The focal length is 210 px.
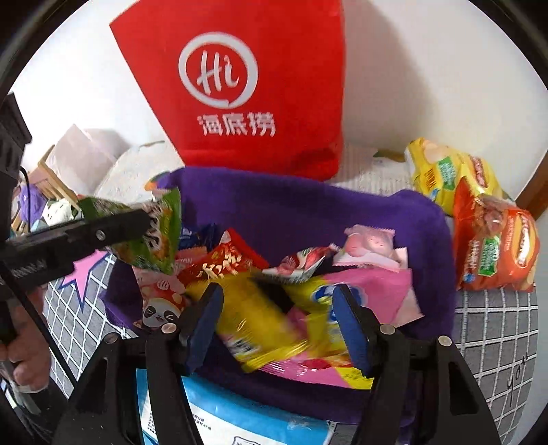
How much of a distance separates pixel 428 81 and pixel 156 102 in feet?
1.151

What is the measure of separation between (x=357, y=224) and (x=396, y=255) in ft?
0.164

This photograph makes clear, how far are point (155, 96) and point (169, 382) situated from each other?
26.5 centimetres

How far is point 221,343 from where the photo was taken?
16.6cm

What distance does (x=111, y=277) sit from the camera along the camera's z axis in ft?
0.573

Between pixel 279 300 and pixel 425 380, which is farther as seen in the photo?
pixel 279 300

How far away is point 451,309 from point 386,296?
2.88 inches

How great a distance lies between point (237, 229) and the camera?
23.2 centimetres

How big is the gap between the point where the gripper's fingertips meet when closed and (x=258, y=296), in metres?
0.038

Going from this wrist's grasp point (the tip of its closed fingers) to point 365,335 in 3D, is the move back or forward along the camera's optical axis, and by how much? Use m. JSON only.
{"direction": "back", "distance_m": 0.059}

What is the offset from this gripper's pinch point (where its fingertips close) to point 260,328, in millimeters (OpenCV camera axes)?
(-15, 34, 14)

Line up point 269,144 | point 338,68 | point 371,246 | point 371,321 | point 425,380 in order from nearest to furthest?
point 425,380
point 371,321
point 338,68
point 371,246
point 269,144

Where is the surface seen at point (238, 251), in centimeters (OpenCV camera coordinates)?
(-3.8, 1.7, 19.5)

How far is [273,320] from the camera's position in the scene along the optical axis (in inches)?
5.84

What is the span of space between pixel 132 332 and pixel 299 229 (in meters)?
0.234

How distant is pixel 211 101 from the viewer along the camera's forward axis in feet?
0.577

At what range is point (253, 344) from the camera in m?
0.140

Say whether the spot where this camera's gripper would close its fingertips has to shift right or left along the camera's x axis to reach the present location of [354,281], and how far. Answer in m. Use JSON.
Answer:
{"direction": "right", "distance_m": 0.054}

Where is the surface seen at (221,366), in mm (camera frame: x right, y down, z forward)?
(-50, 116, 153)

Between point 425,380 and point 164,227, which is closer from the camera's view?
point 425,380

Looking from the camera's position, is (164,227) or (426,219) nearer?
(164,227)

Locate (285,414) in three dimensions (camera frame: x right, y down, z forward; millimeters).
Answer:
(5, 124, 104)

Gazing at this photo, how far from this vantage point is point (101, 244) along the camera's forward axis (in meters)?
0.095

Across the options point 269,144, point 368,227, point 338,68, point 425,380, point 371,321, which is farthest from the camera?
point 269,144

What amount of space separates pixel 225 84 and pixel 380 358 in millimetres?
224

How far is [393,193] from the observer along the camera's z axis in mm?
241

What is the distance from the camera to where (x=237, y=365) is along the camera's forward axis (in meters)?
0.154
